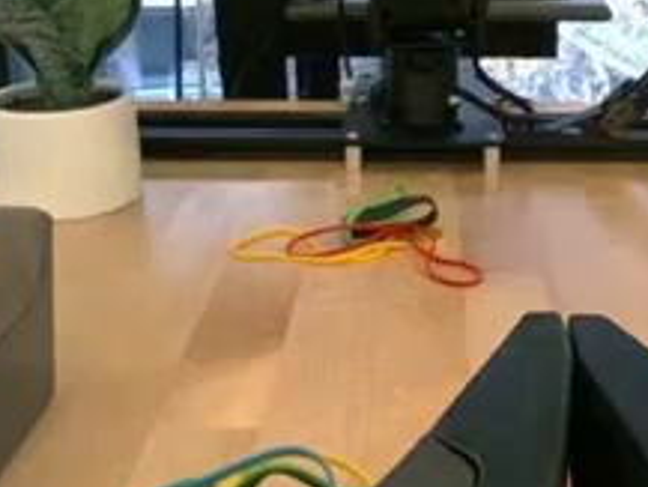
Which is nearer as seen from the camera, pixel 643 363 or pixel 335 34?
pixel 643 363

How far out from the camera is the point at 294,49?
1096 mm

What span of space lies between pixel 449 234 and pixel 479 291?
87mm

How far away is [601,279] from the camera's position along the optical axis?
55.6cm

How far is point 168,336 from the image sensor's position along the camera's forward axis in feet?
1.685

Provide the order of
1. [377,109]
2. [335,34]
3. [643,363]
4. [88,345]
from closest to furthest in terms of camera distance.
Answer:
[643,363], [88,345], [377,109], [335,34]

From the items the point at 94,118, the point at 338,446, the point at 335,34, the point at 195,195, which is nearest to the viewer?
the point at 338,446

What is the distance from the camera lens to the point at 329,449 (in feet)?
1.370

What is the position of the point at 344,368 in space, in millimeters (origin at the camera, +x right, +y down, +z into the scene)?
(12, 60, 477)

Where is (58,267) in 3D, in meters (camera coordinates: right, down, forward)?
(-0.154, 0.013, 0.598)

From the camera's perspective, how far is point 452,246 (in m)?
0.606

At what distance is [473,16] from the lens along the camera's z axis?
714mm

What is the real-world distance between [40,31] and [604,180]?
40.6 centimetres

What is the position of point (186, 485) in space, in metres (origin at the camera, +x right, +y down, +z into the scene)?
(-0.052, 0.094, 0.394)

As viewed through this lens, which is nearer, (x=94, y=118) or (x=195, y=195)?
(x=94, y=118)

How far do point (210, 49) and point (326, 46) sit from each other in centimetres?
14.3

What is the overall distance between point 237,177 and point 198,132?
80mm

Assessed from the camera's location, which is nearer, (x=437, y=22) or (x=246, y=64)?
(x=437, y=22)

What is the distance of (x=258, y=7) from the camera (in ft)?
3.557

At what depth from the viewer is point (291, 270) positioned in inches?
22.90

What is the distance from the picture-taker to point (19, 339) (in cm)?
41.3

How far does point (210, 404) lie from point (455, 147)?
1.185 feet

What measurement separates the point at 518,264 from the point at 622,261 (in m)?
0.065
